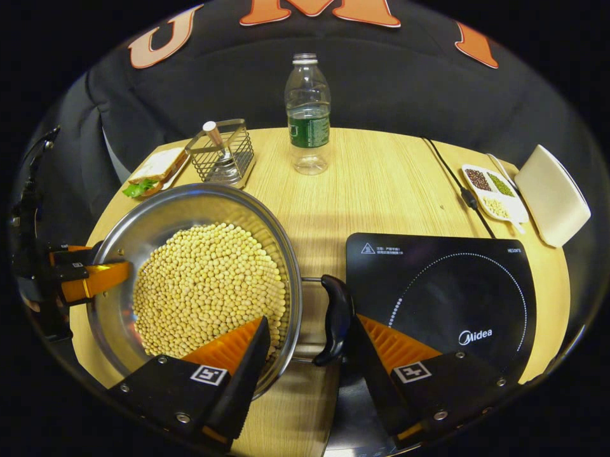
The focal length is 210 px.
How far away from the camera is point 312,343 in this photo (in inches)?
6.45

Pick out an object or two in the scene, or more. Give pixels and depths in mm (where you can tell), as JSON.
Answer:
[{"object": "wooden table", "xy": [382, 190], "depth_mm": 288}, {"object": "pot", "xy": [153, 222], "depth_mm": 197}, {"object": "bottle", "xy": [309, 120], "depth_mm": 231}, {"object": "sandwich plate", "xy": [156, 174], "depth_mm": 277}, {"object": "induction cooktop", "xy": [439, 285], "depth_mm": 150}, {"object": "wire basket", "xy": [226, 158]}]

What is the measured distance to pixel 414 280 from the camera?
6.17 inches

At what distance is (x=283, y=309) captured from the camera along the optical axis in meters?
0.155

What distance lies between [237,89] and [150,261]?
493 millimetres

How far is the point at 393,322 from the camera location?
13.5 centimetres

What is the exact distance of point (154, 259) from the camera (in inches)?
7.90

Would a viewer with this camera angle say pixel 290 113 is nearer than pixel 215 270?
No

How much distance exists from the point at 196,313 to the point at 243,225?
0.388ft

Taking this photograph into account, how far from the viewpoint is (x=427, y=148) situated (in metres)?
0.376

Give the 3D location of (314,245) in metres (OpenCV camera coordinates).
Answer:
(0.011, 0.022, 0.235)

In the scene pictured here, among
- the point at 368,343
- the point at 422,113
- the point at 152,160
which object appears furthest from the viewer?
the point at 422,113

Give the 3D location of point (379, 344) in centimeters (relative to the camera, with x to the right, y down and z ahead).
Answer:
(4.3, 7.6, 9.4)

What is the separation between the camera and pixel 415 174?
31.4 centimetres

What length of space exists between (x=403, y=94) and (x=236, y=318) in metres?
0.592

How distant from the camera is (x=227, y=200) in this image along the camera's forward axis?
0.195 metres

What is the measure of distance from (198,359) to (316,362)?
0.278 ft

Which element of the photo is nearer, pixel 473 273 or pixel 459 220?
pixel 473 273
